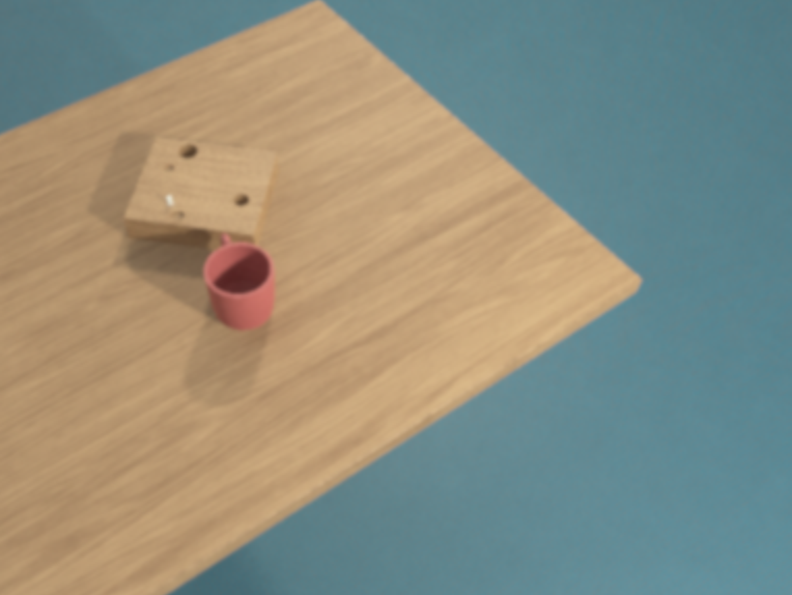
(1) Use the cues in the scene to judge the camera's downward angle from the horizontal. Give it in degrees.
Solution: 52 degrees
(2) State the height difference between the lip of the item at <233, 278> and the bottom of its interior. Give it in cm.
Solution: 7 cm
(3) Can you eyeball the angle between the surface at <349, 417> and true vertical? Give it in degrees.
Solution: 90 degrees
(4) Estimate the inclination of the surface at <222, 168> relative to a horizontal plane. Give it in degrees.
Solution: 0 degrees
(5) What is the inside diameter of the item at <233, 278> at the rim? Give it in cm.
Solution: 8 cm
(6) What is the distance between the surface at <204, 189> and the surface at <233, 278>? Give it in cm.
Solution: 15 cm
